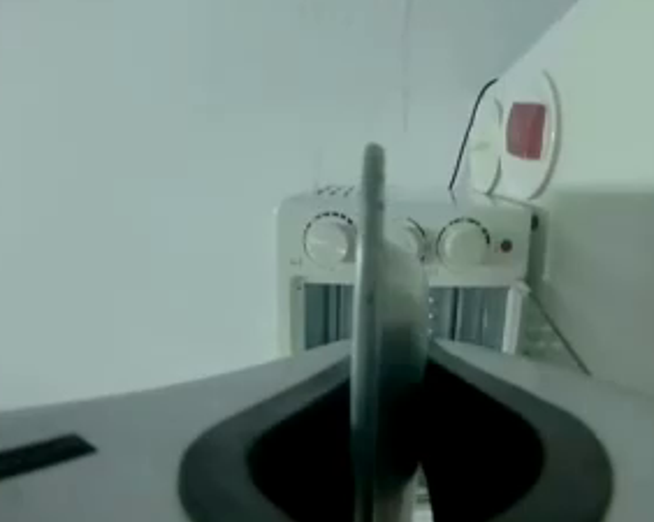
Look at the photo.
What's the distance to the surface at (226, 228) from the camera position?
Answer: Its depth is about 65.8 cm.
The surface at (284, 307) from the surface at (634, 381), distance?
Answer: The distance is about 29.8 cm.
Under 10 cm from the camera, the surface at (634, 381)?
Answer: nope
